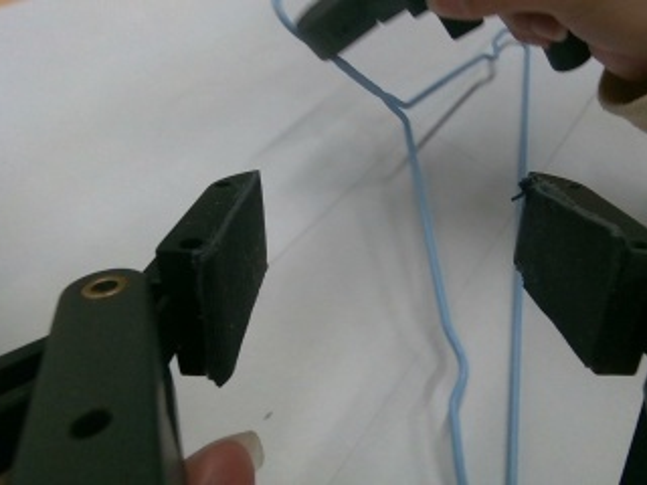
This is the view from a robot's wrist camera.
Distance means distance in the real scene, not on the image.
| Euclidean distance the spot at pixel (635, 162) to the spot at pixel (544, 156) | 76 millimetres |
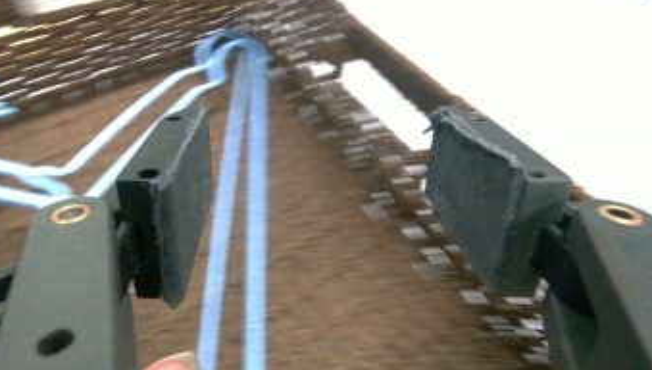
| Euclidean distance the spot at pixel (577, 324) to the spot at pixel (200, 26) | 361 millimetres |
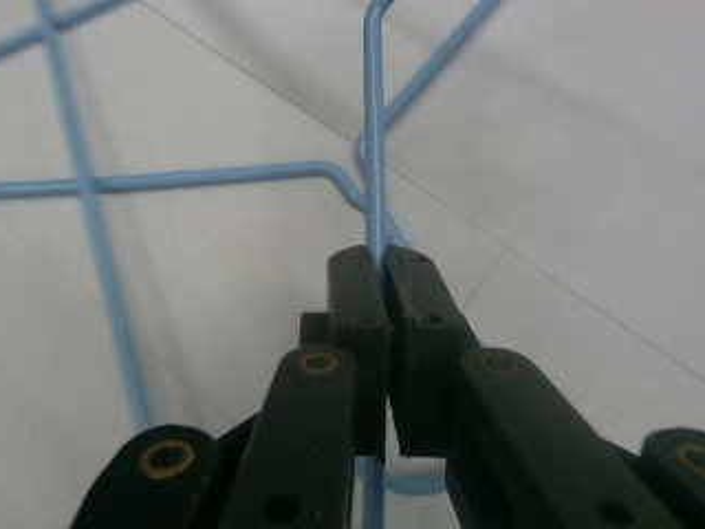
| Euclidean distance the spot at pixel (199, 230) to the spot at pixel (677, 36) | 174 millimetres |
